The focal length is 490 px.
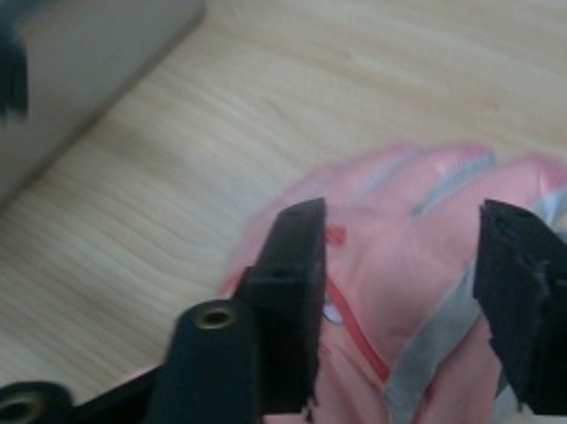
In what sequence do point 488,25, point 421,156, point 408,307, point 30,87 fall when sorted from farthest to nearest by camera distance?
point 488,25 → point 30,87 → point 421,156 → point 408,307

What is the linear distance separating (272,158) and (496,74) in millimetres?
146

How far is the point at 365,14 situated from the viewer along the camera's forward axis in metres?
0.329

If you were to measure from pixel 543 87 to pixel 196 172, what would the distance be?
0.208m

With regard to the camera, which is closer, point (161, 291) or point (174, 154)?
point (161, 291)

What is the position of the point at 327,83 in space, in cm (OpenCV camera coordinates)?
(2.8, -8.0, 29.8)

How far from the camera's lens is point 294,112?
0.290m

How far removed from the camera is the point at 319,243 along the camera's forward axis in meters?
0.087

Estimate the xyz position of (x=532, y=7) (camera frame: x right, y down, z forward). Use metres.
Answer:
(0.169, -0.140, 0.308)

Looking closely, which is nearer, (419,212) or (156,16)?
(419,212)

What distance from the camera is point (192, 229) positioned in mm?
256

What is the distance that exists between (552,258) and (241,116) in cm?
24.1

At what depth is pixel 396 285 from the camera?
0.126m

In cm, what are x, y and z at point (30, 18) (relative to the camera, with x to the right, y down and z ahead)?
(-11.6, -9.0, 24.4)

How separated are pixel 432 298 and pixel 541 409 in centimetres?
4.3

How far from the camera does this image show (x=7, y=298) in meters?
0.253

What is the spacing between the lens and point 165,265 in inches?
9.76

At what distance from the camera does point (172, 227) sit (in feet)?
0.850

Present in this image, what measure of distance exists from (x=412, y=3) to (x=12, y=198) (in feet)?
0.906

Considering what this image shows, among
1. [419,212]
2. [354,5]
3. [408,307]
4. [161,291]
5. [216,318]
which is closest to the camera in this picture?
[216,318]

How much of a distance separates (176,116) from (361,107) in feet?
0.362

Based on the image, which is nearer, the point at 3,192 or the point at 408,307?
the point at 408,307

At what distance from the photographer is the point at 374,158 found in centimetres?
17.8
